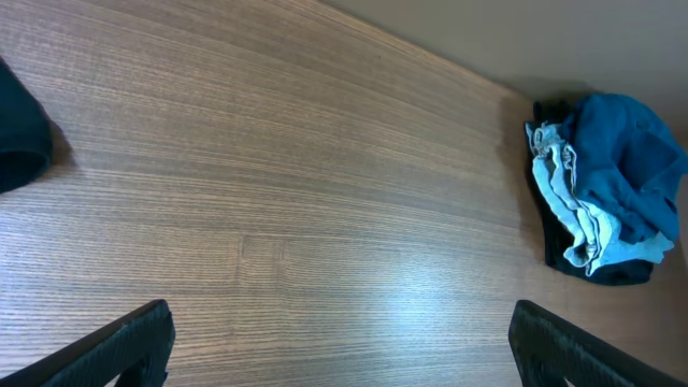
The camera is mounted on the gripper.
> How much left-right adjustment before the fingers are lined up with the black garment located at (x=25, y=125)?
Should be 21.3 centimeters left.
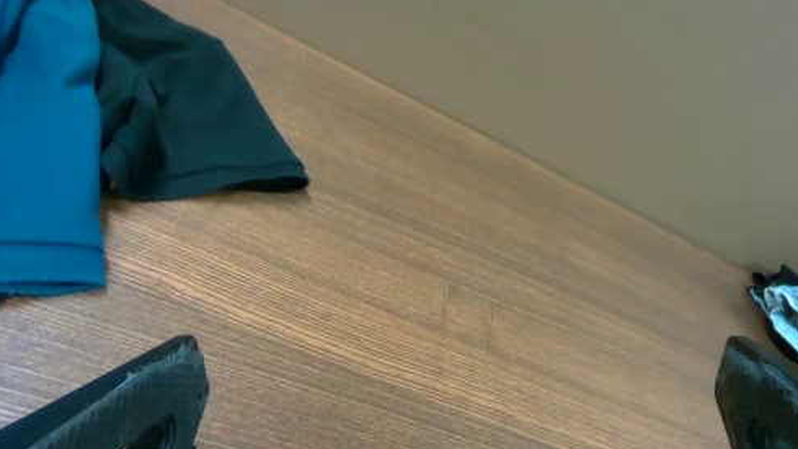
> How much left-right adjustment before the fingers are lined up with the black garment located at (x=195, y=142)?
Should be 18.6 centimeters left.
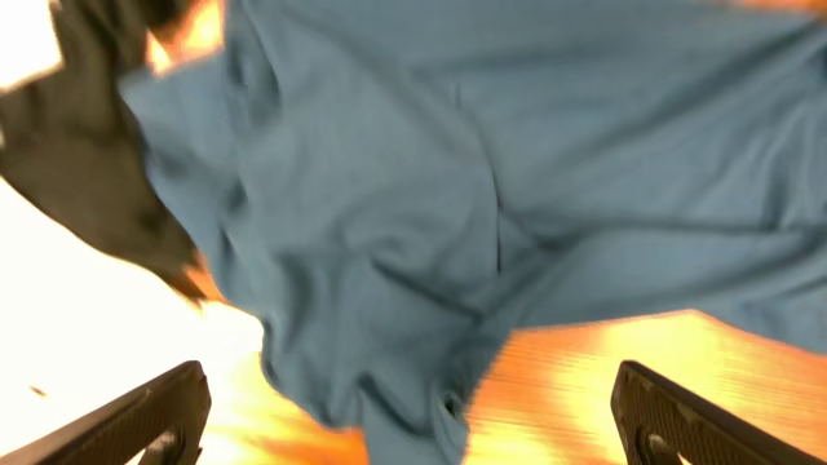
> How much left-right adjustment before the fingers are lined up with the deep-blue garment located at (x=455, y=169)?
Should be 3.5 centimeters right.
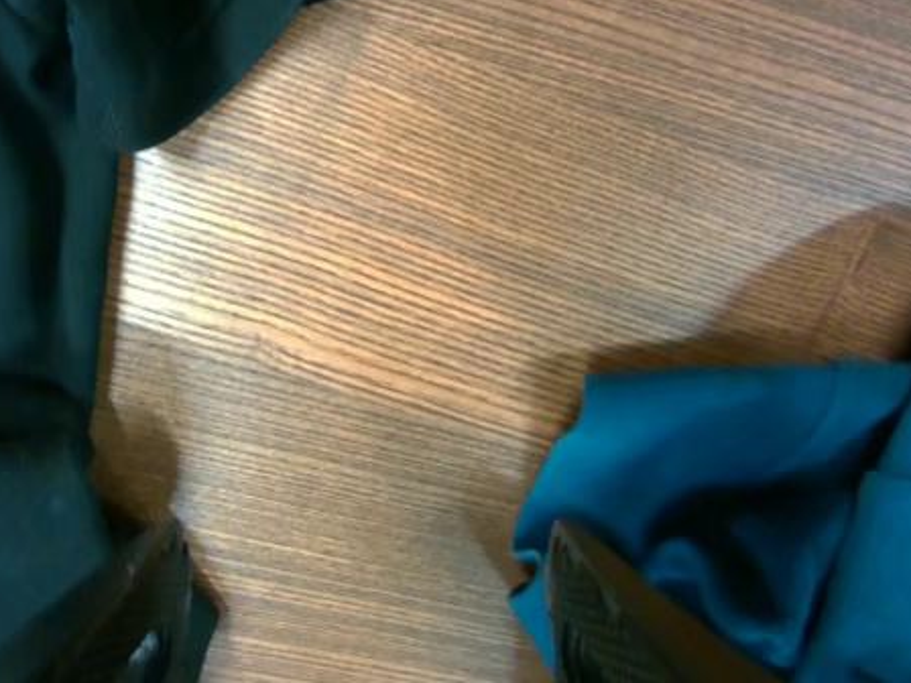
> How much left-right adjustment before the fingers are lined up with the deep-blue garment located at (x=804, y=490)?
Should be 13.0 centimeters right.
